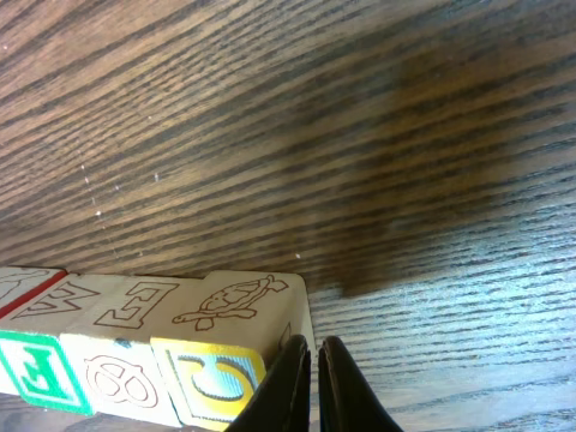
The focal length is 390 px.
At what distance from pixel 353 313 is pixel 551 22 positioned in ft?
0.266

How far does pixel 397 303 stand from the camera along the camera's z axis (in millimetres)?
103

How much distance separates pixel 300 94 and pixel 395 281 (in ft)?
0.173

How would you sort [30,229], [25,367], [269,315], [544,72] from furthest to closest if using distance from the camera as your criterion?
[30,229]
[25,367]
[269,315]
[544,72]

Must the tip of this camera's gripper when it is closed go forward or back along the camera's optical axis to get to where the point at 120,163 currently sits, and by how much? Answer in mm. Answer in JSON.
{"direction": "forward", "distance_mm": 20}

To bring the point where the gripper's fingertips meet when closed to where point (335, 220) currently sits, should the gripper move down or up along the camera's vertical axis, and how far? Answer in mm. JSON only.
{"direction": "up", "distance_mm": 33}

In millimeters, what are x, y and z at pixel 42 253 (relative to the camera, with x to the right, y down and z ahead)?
(-87, 13, 143)

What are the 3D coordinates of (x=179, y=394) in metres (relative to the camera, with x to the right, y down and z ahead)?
(-0.027, 0.044, 0.099)

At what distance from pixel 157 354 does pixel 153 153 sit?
53 millimetres

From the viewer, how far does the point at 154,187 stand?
114 millimetres

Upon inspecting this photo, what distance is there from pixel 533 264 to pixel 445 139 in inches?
1.43

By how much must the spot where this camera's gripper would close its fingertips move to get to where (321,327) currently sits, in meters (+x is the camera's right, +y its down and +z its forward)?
(0.004, -0.002, 0.020)

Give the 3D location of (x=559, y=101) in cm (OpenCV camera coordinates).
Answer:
(5.3, -2.2, 7.2)

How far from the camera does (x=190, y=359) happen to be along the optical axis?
9.2 centimetres

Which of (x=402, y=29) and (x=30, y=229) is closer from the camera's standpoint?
(x=402, y=29)

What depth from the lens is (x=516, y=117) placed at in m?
0.076

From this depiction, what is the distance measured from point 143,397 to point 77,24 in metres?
0.097

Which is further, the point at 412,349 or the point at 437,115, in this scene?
the point at 412,349

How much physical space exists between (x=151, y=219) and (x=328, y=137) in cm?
6.1

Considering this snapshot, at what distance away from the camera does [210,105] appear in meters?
0.098

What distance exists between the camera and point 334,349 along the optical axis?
0.269 ft

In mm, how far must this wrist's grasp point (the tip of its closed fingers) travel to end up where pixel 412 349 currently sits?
32

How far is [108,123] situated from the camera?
0.361 ft

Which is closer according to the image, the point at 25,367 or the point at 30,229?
the point at 25,367

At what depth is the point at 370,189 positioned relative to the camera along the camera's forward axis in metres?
0.092

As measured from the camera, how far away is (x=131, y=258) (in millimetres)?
129

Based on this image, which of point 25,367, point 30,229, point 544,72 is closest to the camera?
point 544,72
